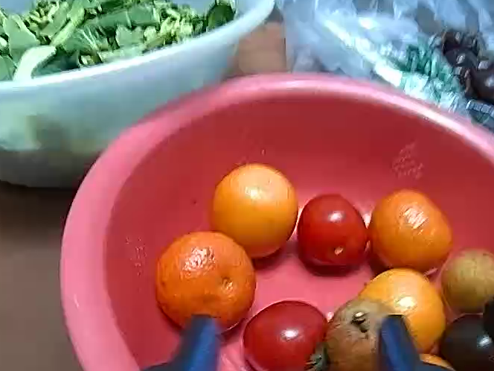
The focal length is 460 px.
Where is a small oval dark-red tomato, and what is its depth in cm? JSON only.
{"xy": [332, 233], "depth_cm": 19.4}
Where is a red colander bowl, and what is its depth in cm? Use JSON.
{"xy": [361, 142], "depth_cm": 22.4}
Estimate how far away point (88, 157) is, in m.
0.197
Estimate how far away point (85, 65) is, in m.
0.210
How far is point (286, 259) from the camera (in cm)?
21.1
